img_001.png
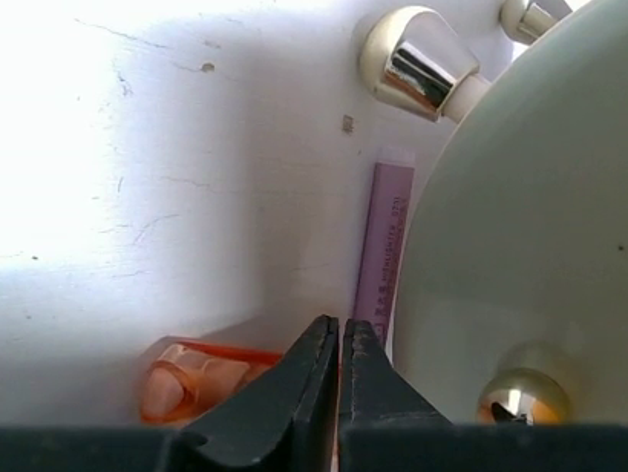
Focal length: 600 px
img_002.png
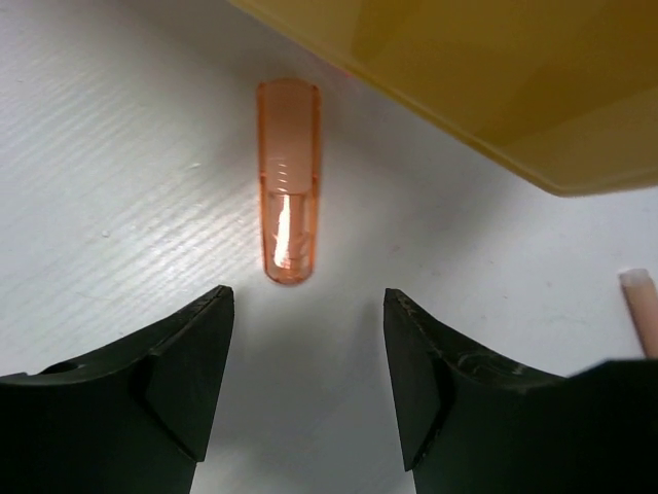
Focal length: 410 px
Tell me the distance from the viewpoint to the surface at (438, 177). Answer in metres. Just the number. 0.186
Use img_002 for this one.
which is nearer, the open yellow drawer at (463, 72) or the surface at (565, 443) surface at (565, 443)
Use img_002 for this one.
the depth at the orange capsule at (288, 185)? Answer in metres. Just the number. 0.168
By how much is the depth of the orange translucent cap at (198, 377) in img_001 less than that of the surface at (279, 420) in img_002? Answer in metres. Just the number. 0.055
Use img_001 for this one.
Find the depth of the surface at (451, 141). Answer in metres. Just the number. 0.142
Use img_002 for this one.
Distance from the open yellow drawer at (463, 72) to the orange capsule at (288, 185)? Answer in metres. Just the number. 0.102
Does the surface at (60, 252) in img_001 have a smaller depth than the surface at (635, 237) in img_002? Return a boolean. True
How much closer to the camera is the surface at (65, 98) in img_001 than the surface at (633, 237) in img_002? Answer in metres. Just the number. 0.109
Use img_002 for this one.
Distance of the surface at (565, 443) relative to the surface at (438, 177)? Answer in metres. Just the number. 0.156
